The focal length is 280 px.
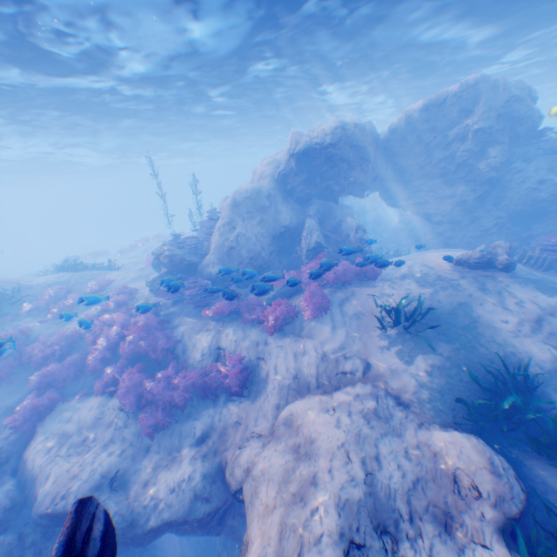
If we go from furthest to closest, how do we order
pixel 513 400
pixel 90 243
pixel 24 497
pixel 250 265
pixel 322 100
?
1. pixel 90 243
2. pixel 322 100
3. pixel 250 265
4. pixel 24 497
5. pixel 513 400

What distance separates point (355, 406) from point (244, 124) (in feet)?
97.7

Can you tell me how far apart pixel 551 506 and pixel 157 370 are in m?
11.1

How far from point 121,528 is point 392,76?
28048 millimetres

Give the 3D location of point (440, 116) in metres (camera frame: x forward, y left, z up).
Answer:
(14.63, -8.53, 8.53)

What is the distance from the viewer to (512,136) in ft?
46.7

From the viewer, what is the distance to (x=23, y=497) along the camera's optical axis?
321 inches

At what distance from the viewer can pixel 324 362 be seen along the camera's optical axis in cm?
861

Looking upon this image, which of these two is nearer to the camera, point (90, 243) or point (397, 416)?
point (397, 416)

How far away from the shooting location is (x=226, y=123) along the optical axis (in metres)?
27.6

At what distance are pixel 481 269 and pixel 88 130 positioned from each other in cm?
2972

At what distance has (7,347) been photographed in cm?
746

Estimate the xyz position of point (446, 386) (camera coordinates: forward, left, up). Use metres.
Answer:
(6.99, -4.23, -2.72)

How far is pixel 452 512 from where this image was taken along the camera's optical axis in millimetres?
4785

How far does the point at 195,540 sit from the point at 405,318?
38.5 ft

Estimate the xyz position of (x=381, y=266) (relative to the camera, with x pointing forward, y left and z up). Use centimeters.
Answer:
(927, -343, 39)

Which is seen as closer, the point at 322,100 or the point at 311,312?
the point at 311,312

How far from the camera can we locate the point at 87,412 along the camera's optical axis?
9.70 metres

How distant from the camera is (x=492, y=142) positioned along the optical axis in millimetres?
13984

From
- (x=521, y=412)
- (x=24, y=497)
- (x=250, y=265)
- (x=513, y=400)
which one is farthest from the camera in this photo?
(x=250, y=265)

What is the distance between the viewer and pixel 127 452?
27.4ft

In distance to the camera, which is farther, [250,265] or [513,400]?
[250,265]

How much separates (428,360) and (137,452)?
892 centimetres
